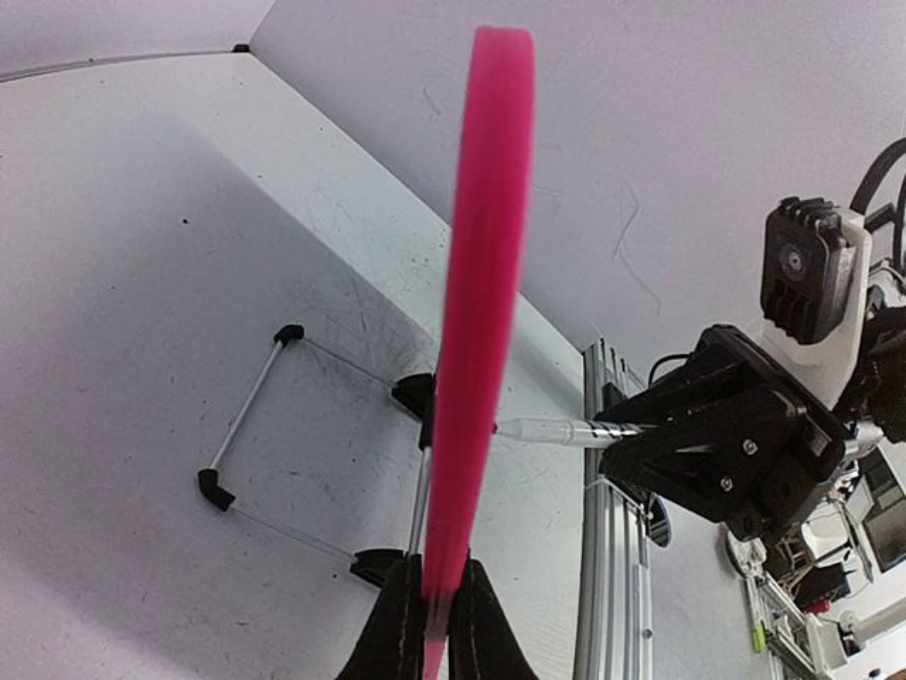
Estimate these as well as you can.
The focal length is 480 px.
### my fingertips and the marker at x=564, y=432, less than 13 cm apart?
yes

